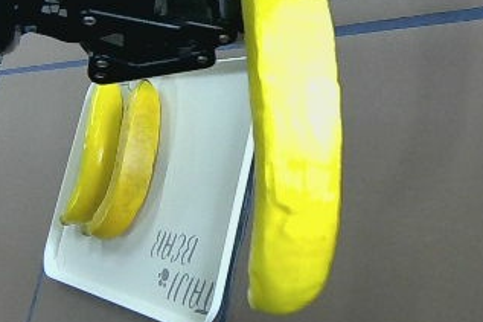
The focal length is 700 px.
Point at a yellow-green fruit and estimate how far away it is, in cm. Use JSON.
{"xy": [127, 193], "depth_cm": 77.3}
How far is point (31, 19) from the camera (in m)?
0.258
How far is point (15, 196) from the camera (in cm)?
105.1
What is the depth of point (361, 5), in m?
0.621
